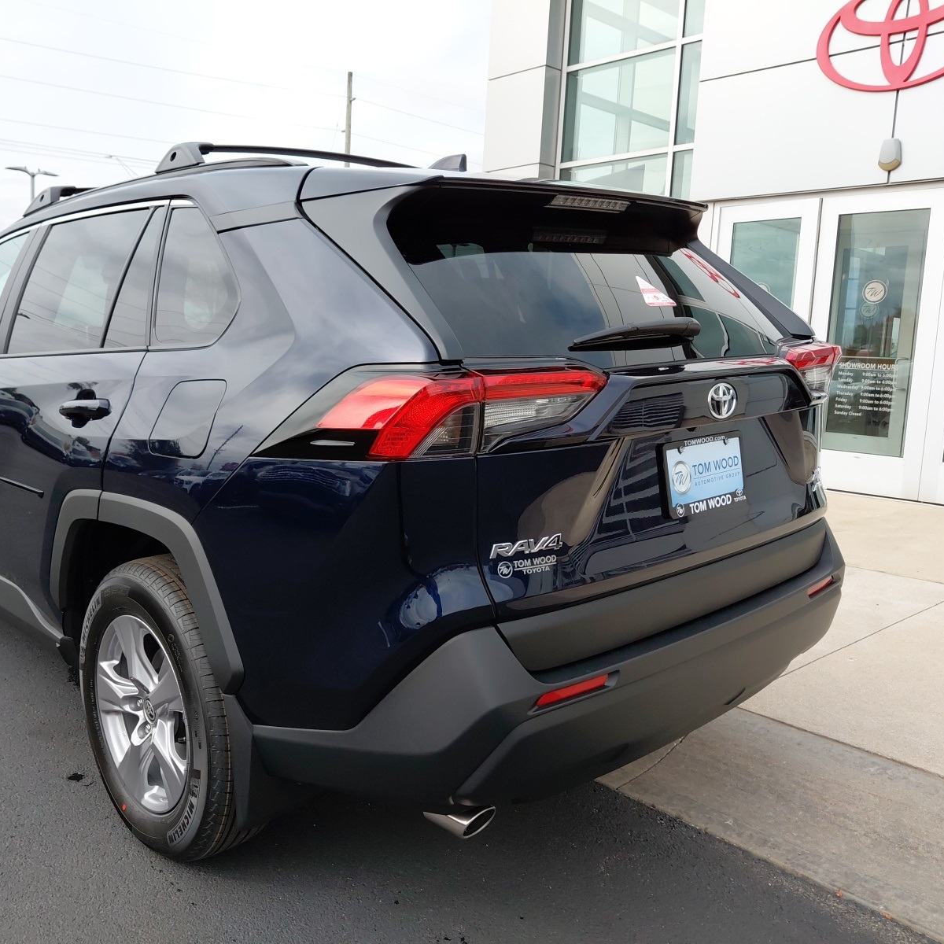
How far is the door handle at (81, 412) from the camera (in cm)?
223.6
